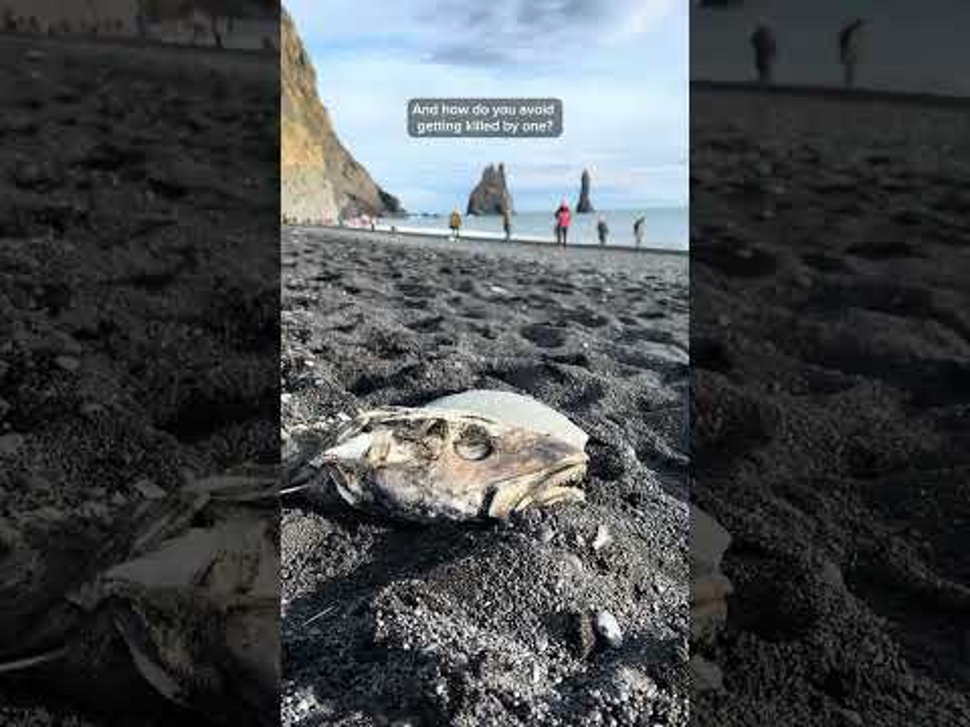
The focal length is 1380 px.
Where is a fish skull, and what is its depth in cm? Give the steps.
Location: (449, 465)
Endpoints: (316, 459), (585, 473)
Size in pixels = sqrt((585 - 316)^2 + (473 - 459)^2) = 269 px
Real size ≈ 20.0 cm
Depth = focal length * real size / size in pixels = 1380 * 20.0 / 269 = 102.6 cm
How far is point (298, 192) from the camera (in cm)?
109.3
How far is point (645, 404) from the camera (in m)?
1.20
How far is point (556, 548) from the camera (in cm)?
100.3
